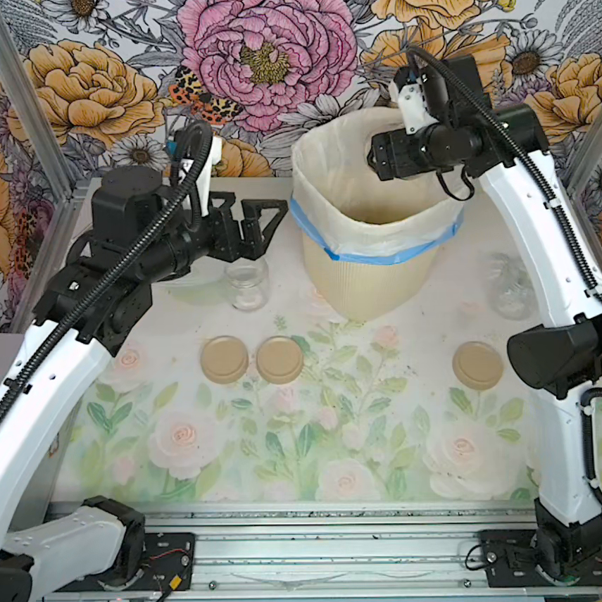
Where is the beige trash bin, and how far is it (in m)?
(353, 289), 0.849 m
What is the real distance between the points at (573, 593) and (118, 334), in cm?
72.5
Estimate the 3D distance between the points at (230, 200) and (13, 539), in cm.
43.0
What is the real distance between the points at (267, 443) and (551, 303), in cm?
51.7
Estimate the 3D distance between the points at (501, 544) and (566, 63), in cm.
85.8
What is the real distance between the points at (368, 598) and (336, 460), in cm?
18.4
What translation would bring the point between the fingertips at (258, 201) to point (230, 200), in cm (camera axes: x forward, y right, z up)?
2.5, -3.9, 0.3
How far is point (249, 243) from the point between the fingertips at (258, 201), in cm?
10.0
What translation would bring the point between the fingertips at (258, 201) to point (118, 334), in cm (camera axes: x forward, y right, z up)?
-18.6, -11.7, -13.5
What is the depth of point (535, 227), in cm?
54.8
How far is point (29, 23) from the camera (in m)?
0.973
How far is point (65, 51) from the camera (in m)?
1.020
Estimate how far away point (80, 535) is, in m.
0.573
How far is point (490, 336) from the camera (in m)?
0.989
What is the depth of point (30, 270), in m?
1.130
